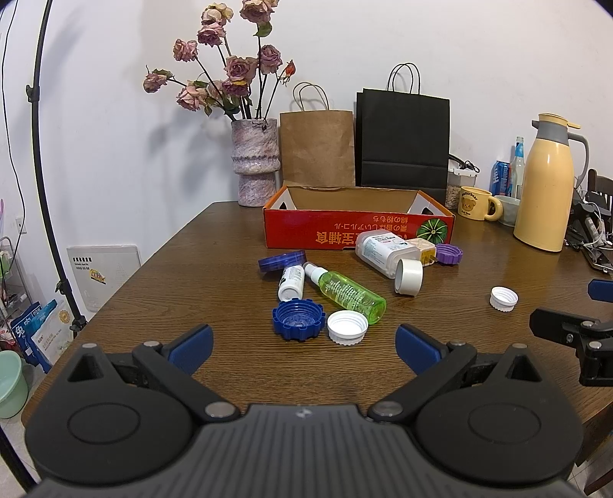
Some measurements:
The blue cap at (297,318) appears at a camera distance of 28.9 centimeters.
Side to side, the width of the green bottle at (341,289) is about 3.0 centimeters.
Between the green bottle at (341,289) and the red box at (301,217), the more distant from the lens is the red box.
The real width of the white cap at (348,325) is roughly 3.9 centimeters.
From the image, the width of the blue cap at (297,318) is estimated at 5.2 centimeters.
